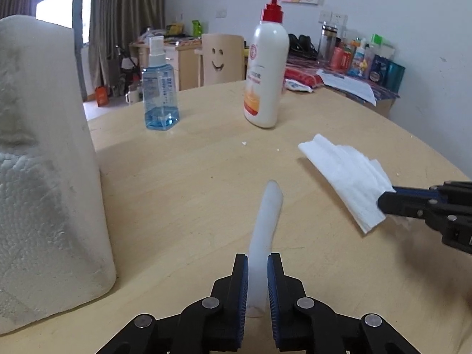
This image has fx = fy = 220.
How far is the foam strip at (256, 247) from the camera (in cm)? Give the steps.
Actual size ≈ 1.6 cm
Endpoints: (248, 246), (271, 250)
Apparent size = √((271 - 248)² + (250 - 246)²) = 23 px
Distance = focal length · actual size / apparent size = 220 · 1.6 / 23 = 15.3 cm
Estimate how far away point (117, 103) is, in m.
2.141
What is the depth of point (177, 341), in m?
0.057
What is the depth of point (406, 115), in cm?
82.8
